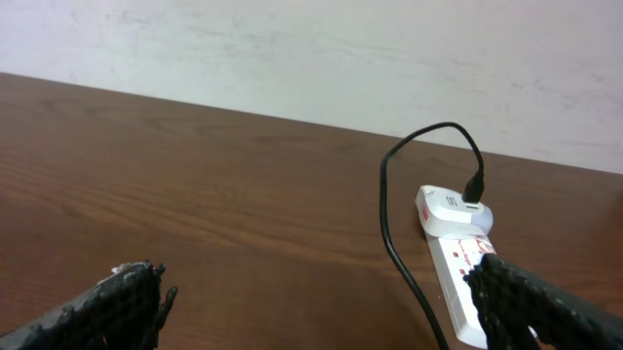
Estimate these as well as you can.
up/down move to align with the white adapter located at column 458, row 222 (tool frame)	11.0 centimeters down
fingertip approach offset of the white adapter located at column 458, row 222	20.5 centimeters
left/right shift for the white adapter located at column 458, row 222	15.3 centimeters right
